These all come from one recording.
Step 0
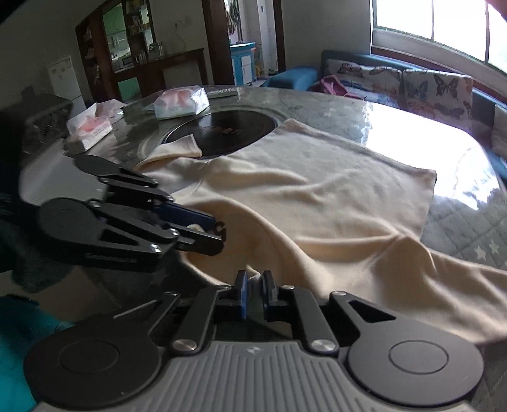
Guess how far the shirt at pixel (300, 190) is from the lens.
Around 11.0 inches
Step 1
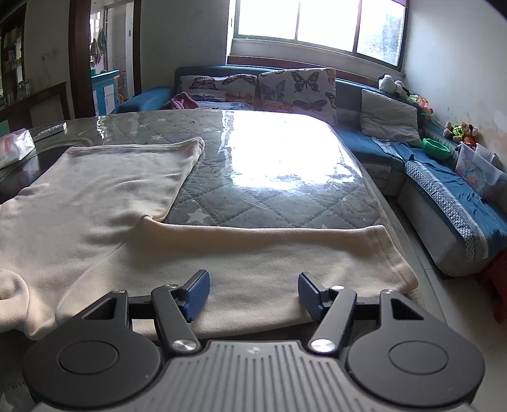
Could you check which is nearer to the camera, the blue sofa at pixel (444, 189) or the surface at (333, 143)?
The surface at (333, 143)
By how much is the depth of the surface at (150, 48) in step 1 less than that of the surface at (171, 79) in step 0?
24.8 inches
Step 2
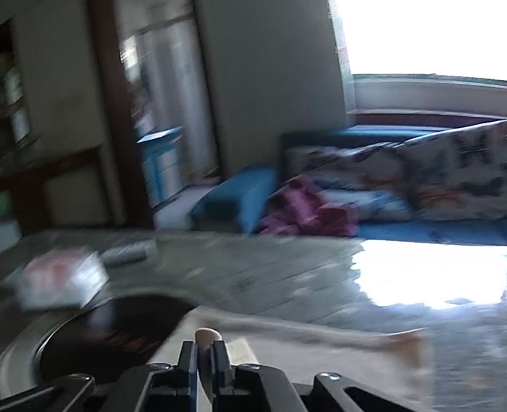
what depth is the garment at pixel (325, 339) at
Around 14.6 inches
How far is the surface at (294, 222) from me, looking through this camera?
Around 58.0 inches
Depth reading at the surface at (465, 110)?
Around 85.7 inches
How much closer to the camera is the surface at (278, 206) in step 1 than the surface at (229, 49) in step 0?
70.4 inches
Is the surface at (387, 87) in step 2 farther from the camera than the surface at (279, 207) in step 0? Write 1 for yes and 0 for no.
1
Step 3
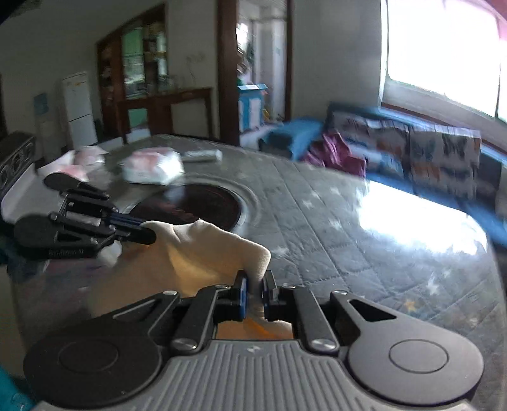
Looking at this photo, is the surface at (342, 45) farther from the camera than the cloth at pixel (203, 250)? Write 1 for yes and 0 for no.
1
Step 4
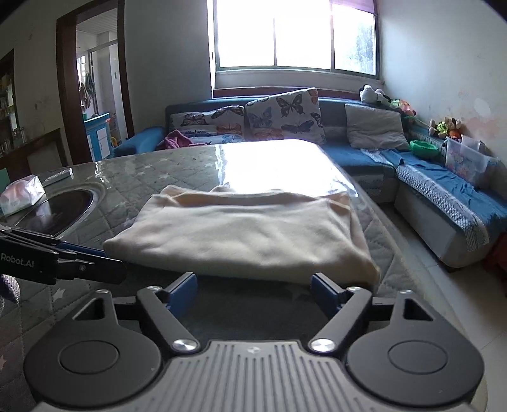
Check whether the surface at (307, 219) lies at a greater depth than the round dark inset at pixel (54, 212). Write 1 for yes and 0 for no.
0
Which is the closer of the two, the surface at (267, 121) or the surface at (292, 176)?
The surface at (292, 176)
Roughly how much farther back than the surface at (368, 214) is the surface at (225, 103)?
Around 56.9 inches
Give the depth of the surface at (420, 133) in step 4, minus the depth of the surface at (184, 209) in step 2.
-58.7 inches
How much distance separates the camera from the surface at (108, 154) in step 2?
Around 92.6 inches
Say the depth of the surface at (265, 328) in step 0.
Around 6.1 inches
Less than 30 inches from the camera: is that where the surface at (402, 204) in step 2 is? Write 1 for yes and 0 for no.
0
